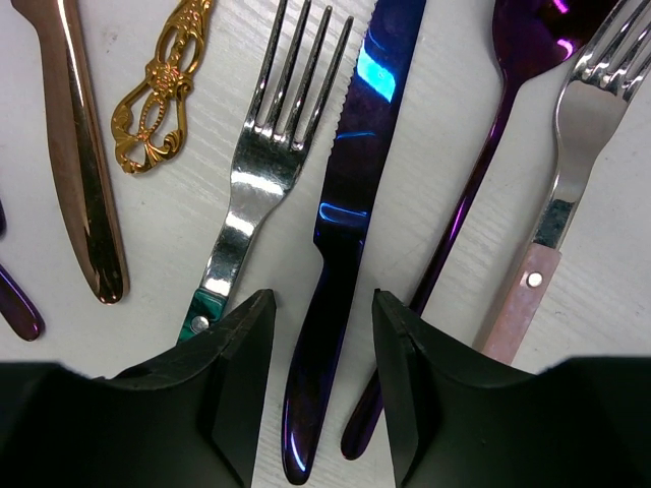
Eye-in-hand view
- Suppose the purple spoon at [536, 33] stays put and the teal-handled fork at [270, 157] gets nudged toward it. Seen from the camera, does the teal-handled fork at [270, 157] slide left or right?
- right
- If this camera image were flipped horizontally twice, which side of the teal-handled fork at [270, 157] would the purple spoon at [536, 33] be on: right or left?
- right
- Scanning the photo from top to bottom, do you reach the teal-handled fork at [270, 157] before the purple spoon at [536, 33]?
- no
